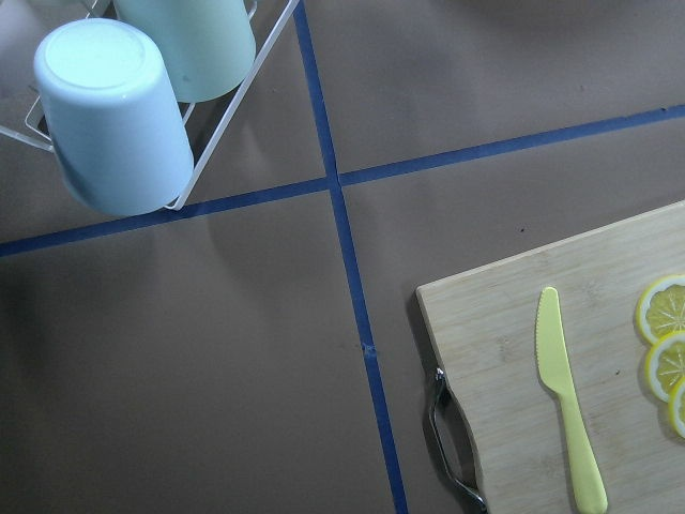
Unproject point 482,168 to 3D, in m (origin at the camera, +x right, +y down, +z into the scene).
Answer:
(0.110, -0.071, 0.390)

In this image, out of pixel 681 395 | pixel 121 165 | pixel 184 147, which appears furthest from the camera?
pixel 681 395

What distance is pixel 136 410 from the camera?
380 millimetres

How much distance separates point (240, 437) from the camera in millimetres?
381

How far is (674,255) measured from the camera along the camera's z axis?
1.232ft

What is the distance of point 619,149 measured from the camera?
0.39 metres

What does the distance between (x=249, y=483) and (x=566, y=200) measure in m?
0.33

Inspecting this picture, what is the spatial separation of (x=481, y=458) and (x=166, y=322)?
0.854 ft

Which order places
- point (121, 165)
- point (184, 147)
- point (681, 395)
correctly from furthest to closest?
1. point (681, 395)
2. point (184, 147)
3. point (121, 165)

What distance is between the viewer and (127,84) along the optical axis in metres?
0.23

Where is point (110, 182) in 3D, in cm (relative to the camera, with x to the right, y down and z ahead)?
(-12.3, -4.1, 26.5)

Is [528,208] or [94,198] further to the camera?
[528,208]

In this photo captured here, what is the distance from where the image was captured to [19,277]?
0.38 m

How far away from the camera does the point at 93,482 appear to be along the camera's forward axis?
37.7cm

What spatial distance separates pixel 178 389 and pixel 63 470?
10.6 centimetres

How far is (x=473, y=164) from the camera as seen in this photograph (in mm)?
390

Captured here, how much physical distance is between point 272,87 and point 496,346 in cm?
26.3

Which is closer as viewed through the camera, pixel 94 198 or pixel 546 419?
pixel 94 198

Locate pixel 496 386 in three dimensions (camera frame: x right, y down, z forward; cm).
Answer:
(11.5, 9.5, 37.3)

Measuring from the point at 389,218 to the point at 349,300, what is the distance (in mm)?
71

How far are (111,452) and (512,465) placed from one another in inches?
11.95

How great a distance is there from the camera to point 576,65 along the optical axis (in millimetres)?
392
